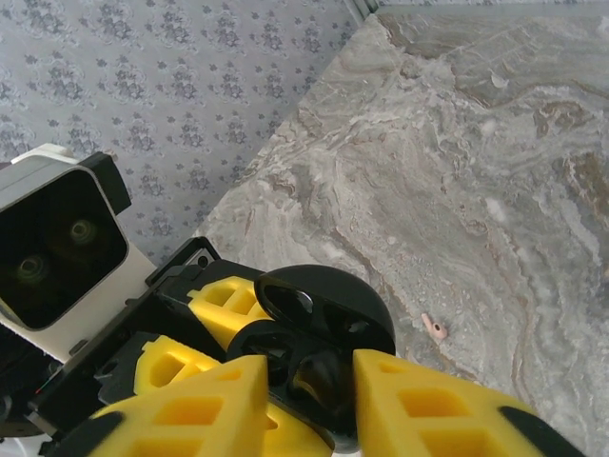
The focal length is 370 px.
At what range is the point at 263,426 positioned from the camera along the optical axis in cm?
8.6

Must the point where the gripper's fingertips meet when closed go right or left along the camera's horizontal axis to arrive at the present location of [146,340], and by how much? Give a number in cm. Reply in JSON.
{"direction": "left", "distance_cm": 5.8}

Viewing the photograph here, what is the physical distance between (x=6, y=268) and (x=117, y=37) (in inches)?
22.48

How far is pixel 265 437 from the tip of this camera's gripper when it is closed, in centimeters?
2.2

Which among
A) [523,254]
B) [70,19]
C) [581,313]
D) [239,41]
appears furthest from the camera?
[239,41]

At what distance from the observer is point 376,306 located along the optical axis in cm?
10.3

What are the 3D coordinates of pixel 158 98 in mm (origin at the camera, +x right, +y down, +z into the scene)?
(-247, -217, 618)

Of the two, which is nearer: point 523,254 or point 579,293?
point 579,293

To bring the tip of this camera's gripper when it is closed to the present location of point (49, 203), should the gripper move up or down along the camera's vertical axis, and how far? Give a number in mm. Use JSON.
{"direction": "up", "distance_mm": 43}

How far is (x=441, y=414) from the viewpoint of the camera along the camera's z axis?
0.072 metres

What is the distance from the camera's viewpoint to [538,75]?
42.2 centimetres

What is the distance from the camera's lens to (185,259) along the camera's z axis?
173 mm

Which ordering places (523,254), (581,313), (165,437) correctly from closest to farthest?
(165,437) → (581,313) → (523,254)

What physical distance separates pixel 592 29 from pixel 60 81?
0.688 meters

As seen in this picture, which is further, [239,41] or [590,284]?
[239,41]

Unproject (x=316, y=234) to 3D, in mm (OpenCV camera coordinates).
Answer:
(14, 9, 508)

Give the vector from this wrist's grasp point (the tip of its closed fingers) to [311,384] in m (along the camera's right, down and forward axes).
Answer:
(0.000, 0.006, 0.006)

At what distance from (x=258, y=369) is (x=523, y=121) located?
43.5cm

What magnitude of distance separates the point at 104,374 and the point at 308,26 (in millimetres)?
730

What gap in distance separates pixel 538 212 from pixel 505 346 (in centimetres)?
13.1

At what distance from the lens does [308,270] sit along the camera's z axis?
0.114m

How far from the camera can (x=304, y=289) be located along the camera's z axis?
0.107 meters

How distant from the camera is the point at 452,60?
0.512 m

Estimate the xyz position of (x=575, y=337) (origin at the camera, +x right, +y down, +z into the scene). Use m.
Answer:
(0.213, 0.087, 0.291)

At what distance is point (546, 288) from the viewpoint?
318mm

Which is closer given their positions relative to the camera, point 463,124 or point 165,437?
point 165,437

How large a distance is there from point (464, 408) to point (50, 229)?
120 millimetres
